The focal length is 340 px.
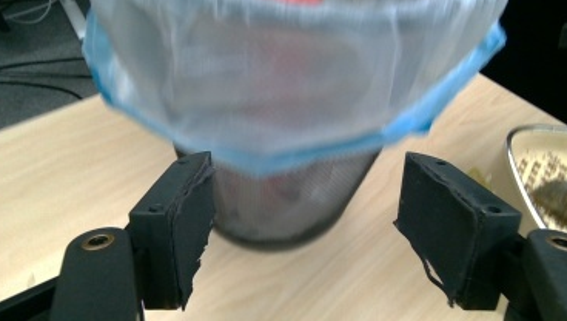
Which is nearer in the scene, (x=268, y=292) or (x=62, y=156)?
(x=268, y=292)

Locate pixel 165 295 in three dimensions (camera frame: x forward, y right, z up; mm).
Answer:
(75, -27, -31)

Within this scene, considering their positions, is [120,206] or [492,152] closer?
[120,206]

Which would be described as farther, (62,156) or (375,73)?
(62,156)

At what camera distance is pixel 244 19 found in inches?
5.32

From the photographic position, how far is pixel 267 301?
0.321 meters

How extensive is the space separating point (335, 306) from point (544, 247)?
0.288 m

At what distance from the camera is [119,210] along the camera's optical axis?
1.199 feet

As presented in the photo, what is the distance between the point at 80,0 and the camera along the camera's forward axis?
1.759 meters

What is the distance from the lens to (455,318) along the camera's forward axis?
1.065 ft

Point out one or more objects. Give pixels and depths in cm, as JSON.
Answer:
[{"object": "bag", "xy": [293, 68], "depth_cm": 15.2}]

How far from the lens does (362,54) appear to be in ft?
0.496

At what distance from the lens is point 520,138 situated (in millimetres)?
311

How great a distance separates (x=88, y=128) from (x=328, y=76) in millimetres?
391

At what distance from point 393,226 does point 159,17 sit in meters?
0.329

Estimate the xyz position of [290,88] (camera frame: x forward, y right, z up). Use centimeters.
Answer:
(15.9, 0.3, 3.4)

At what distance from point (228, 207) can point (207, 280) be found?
0.276 ft

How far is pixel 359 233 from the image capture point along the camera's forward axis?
14.68 inches
